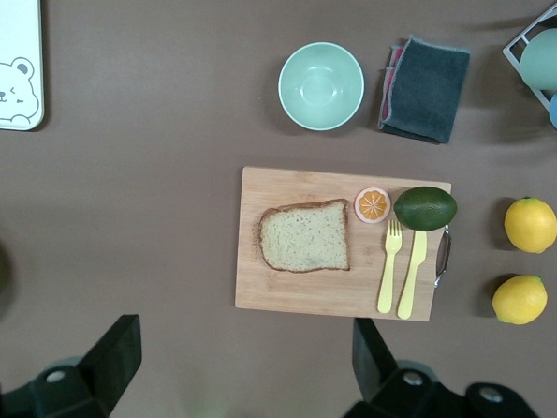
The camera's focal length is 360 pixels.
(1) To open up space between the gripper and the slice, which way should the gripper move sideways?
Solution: Left.
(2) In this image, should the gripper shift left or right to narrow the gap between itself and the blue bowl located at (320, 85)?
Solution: Right.
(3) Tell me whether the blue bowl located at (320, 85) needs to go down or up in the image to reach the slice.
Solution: Down.
